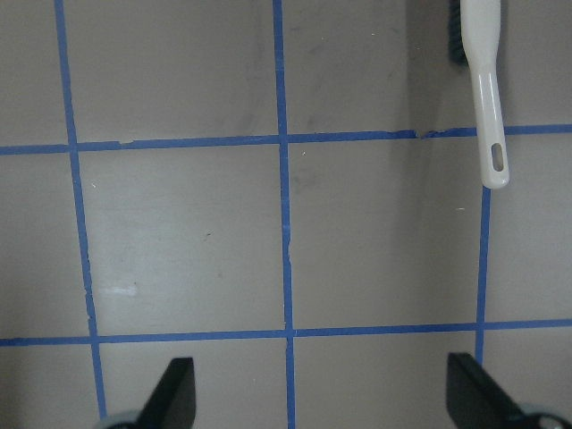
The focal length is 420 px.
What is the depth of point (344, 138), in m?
0.481
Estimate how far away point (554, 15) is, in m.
0.459
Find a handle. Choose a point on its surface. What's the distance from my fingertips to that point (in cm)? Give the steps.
Where the fingertips would meet: at (318, 365), depth ≈ 16.0 cm
Handle: at (495, 174), depth ≈ 39.7 cm
Ahead = object depth − fingertip depth = 39.7 − 16.0 = 23.7 cm
Right of the fingertips ≈ 18.8 cm
Down from the fingertips ≈ -9.8 cm
Straight-line distance = √(ahead² + right² + down²) = √(23.7² + 18.8² + (-9.8)²) = 31.8 cm
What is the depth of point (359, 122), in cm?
47.9
